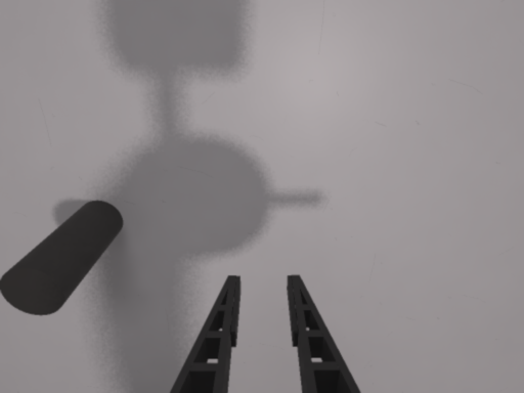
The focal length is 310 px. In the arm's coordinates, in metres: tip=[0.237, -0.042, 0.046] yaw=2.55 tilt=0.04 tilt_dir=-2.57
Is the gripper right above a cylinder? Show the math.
Cylinder: pixel (61, 260)
Where the gripper would land: (261, 198)
Gap right in the picture ≈ -0.092 m
Gap up in the picture ≈ -0.004 m
Picture right, in the arm's axes = (cos(yaw), sin(yaw)) = (cos(2.55), sin(2.55)) = (-0.830, 0.558)
Picture up, in the arm's axes = (-sin(yaw), cos(yaw)) = (-0.558, -0.830)
Move = gap right · picture right + gap up · picture up = -0.092 · (-0.830, 0.558) + (-0.004) · (-0.558, -0.830) = (0.079, -0.048) m
Target = tip + move = (0.237, -0.042) + (0.079, -0.048) = (0.316, -0.090) m
Length of the move = √(0.079² + (-0.048)²) = 0.092 m
Lined up (within 0.02 m)? 0.092 ≥ 0.02, so no
